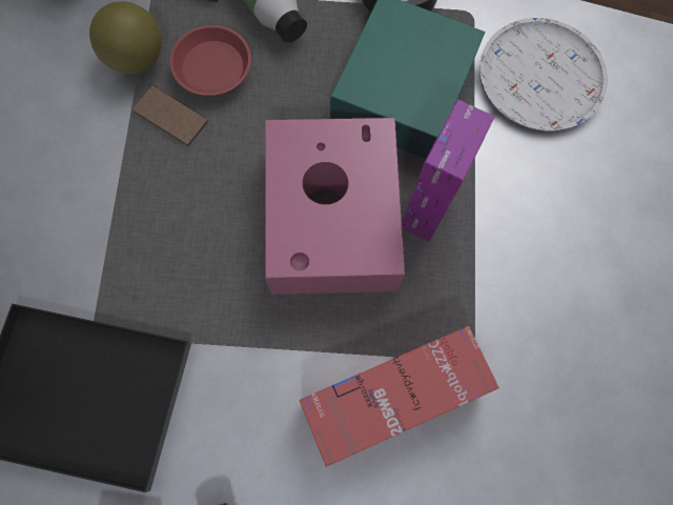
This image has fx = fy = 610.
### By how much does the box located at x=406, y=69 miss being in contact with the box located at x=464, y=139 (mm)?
18

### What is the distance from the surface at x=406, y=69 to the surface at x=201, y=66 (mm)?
209

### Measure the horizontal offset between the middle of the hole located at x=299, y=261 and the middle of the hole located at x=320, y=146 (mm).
106

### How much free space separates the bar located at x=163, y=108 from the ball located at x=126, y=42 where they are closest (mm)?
16

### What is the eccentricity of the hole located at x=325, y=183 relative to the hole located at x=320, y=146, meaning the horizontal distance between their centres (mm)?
35

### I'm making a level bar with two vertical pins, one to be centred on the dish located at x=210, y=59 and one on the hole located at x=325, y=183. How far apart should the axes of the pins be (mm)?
190

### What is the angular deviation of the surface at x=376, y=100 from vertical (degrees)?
90

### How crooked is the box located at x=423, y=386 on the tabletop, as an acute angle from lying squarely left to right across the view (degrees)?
23

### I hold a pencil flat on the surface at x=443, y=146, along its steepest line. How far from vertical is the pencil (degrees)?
90

